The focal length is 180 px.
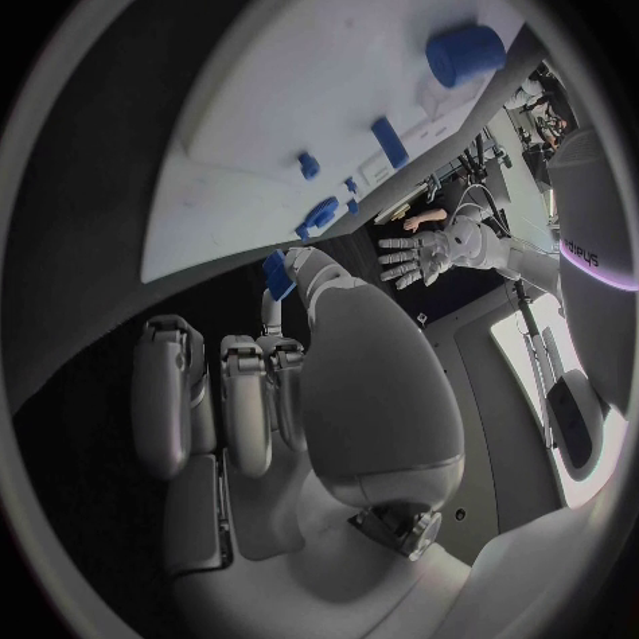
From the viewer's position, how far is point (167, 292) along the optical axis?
0.523 feet

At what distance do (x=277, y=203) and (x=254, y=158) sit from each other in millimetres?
96

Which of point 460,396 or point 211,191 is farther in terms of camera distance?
point 460,396

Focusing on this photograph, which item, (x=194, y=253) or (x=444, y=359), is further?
(x=444, y=359)

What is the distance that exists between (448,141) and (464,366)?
2.31 metres

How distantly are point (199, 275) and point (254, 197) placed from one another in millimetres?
112

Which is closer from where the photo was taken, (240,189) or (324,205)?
(240,189)

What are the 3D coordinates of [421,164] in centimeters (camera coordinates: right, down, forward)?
(28.1, -33.7, 38.3)

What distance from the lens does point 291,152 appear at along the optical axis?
0.10 metres

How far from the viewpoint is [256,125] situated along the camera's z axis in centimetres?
6.4

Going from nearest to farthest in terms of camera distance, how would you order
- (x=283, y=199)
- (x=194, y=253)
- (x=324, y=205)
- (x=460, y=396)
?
(x=194, y=253) < (x=283, y=199) < (x=324, y=205) < (x=460, y=396)

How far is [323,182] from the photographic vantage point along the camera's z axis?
18.9 centimetres

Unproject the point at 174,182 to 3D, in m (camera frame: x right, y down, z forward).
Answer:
(-0.079, -0.060, 0.069)

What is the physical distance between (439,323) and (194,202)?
361.6 centimetres

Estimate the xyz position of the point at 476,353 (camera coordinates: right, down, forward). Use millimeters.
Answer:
(2010, 345, 1803)

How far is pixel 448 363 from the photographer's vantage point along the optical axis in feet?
6.91

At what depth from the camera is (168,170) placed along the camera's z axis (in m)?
0.06

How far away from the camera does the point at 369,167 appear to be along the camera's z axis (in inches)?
8.20

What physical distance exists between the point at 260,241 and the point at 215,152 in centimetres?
17.4

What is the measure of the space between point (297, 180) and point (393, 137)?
8.4 cm

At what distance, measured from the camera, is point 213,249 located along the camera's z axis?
0.535 feet

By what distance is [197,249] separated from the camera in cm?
14.1

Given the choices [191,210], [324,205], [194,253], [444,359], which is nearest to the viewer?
[191,210]
